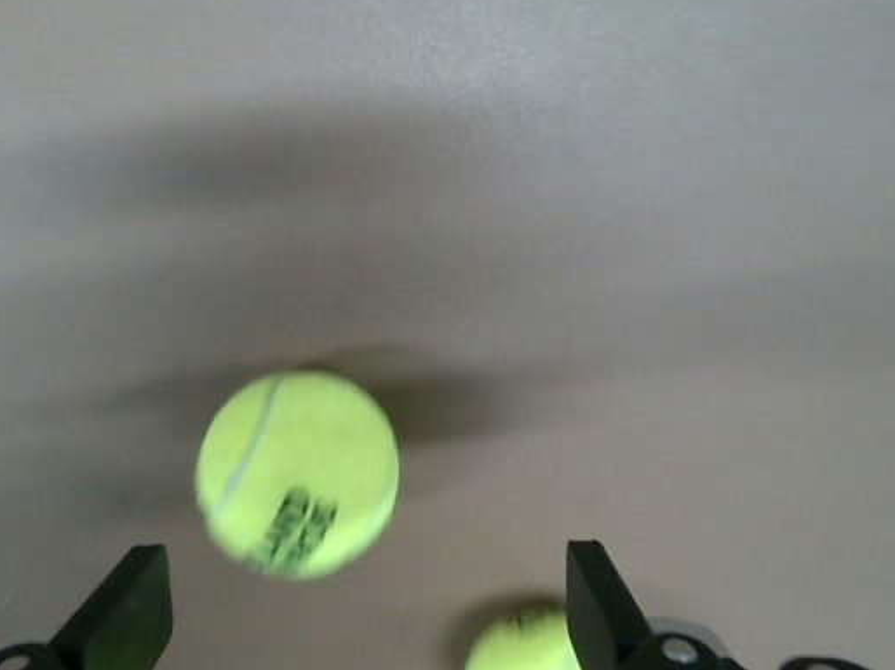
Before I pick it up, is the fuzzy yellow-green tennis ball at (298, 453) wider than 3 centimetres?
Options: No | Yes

Yes

